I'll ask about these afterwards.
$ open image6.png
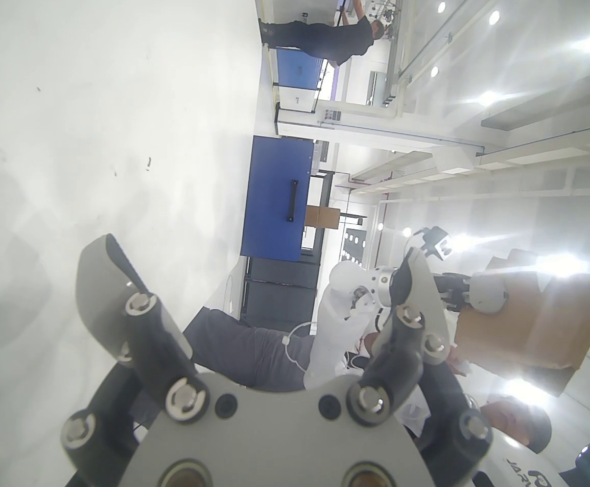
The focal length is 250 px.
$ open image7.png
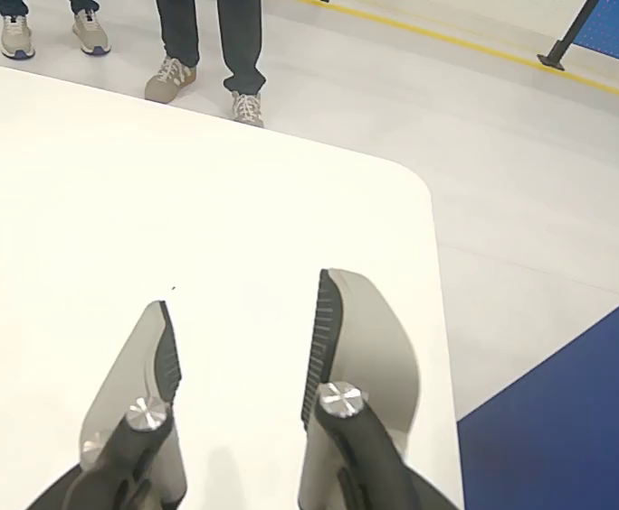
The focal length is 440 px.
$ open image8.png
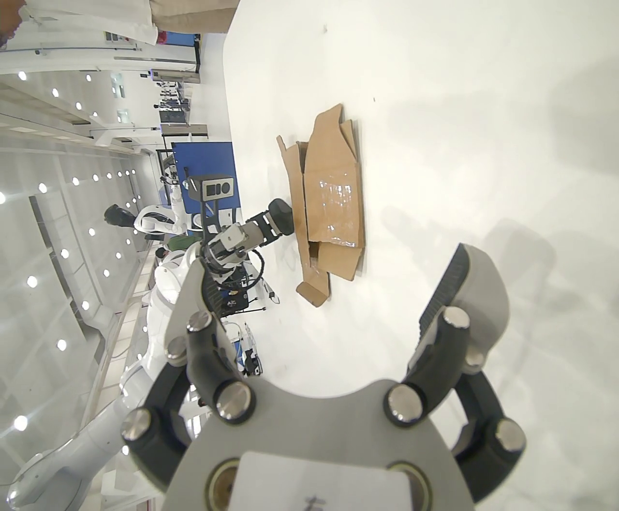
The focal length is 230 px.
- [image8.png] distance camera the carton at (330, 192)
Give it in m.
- 0.245 m
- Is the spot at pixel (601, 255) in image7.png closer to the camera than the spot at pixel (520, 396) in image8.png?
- no
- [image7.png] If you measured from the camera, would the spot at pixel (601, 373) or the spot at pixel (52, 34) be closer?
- the spot at pixel (601, 373)
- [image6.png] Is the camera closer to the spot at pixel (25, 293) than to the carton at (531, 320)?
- yes
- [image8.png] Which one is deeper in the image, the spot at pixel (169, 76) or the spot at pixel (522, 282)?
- the spot at pixel (169, 76)
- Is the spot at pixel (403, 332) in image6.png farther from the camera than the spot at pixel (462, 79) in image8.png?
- no
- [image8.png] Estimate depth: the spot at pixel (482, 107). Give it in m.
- 0.125 m
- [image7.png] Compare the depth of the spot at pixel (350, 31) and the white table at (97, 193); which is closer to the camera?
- the white table at (97, 193)
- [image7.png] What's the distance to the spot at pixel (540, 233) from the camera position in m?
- 1.724 m
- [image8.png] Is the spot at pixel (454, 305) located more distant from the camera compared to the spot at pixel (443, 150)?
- no
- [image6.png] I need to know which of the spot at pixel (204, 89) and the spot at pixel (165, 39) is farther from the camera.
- the spot at pixel (204, 89)
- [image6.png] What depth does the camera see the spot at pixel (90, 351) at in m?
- 0.149 m
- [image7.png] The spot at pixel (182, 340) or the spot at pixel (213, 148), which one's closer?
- the spot at pixel (182, 340)
